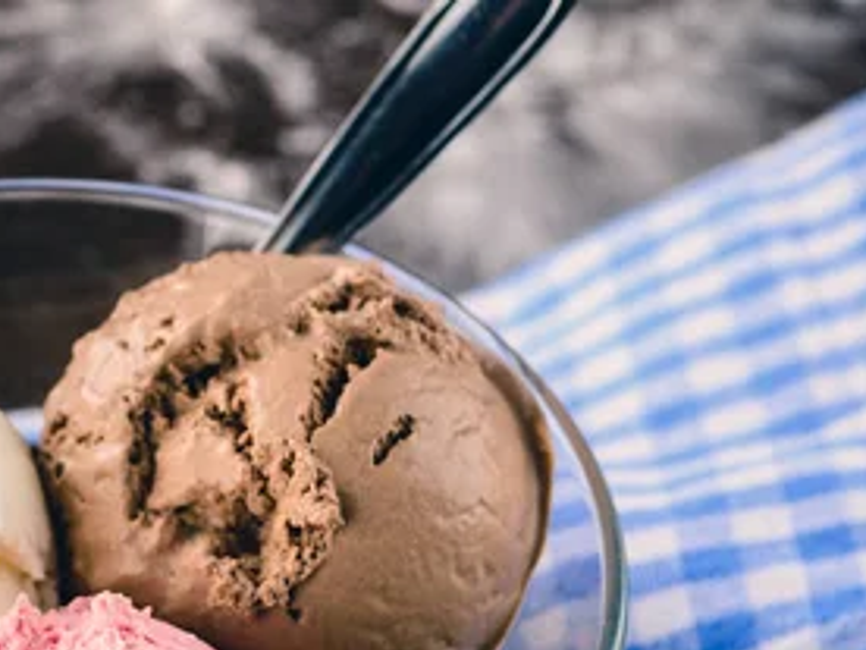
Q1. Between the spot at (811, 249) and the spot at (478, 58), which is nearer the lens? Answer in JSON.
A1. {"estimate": "spot at (478, 58)"}

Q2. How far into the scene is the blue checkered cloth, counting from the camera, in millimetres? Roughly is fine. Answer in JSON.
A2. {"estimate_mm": 291}

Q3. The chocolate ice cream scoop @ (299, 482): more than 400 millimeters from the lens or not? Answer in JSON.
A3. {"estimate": false}

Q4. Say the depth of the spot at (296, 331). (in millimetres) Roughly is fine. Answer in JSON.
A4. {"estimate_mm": 265}

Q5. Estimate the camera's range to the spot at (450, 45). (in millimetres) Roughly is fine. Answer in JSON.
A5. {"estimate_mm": 277}

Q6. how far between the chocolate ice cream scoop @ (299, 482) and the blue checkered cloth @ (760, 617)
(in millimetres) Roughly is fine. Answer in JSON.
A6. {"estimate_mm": 64}

